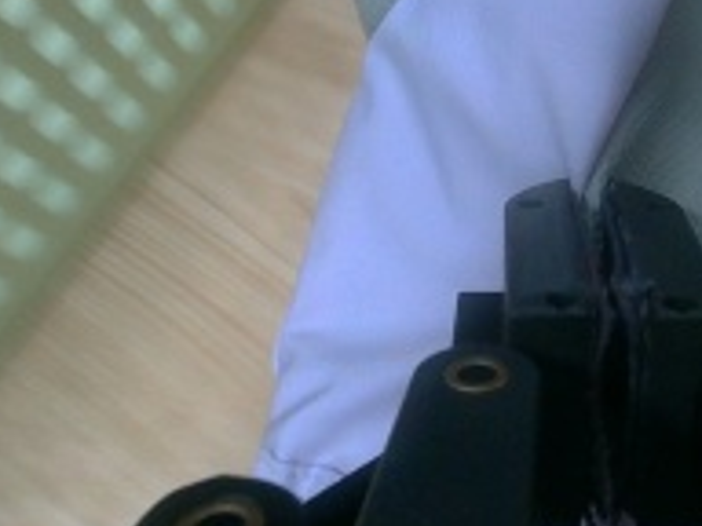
* **the spot at pixel x=305, y=210 distance from lens:** 0.233 m
* **measured distance the spot at pixel x=349, y=16 to the spot at pixel x=305, y=210:** 0.070 m
* **the spot at pixel x=524, y=297 z-depth:** 0.081 m
* **the spot at pixel x=210, y=42 camera depth:** 0.254 m
